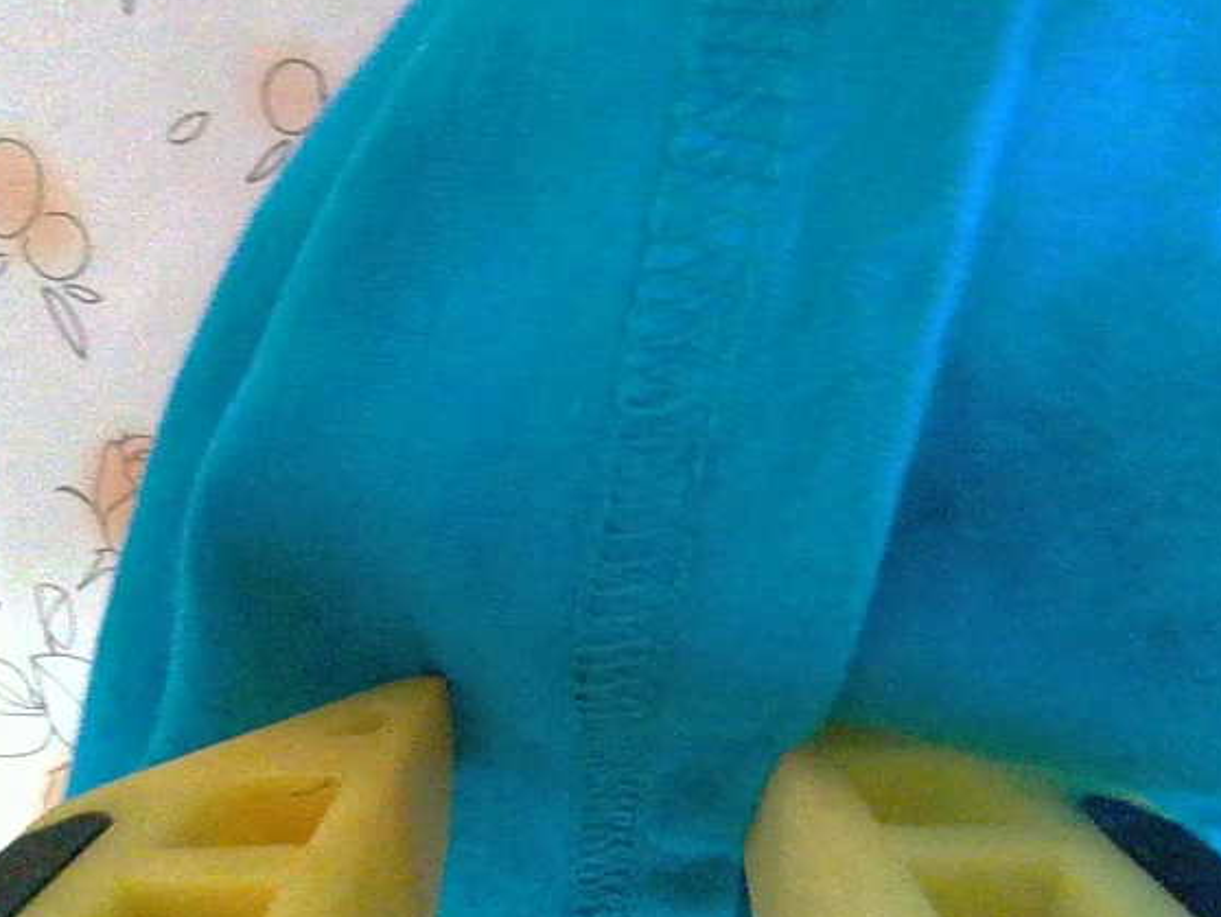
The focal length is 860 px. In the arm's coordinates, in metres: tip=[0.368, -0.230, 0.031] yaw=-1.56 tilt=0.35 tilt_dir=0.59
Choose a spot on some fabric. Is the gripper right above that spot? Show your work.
Fabric: pixel (736, 349)
Spot straight below the gripper: (592, 715)
Gap right in the picture ≈ 0.015 m
Gap up in the picture ≈ 0.042 m
Picture right, in the arm's axes = (cos(yaw), sin(yaw)) = (cos(-1.56), sin(-1.56)) = (0.011, -1.000)
Picture up, in the arm's axes = (-sin(yaw), cos(yaw)) = (1.000, 0.011)
Move = gap right · picture right + gap up · picture up = 0.015 · (0.011, -1.000) + 0.042 · (1.000, 0.011) = (0.042, -0.015) m
New position = tip + move = (0.368, -0.230) + (0.042, -0.015) = (0.410, -0.245) m
Distance to move = √(0.042² + (-0.015)²) = 0.045 m
Lined up (within 0.02 m)? 0.045 ≥ 0.02, so no
